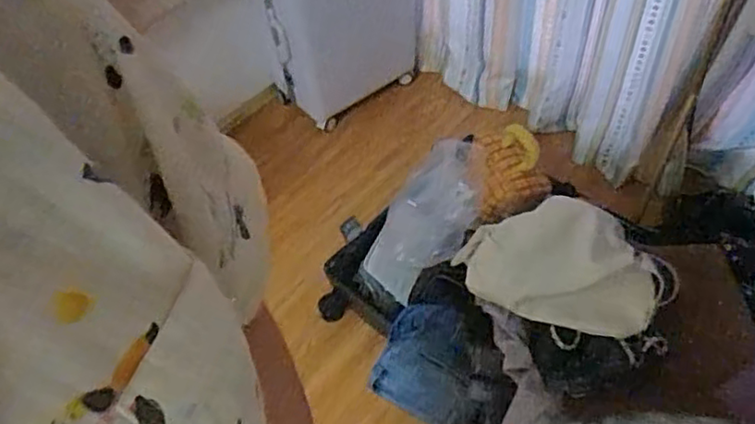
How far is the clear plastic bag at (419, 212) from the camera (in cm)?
156.3
